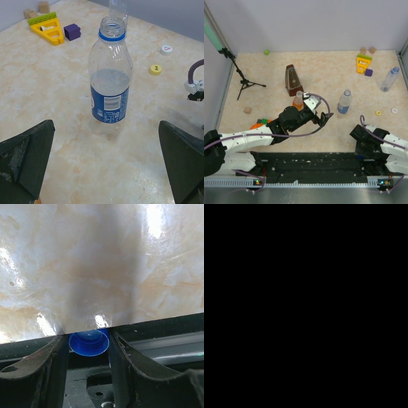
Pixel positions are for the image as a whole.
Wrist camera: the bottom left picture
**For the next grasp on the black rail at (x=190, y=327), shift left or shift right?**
right

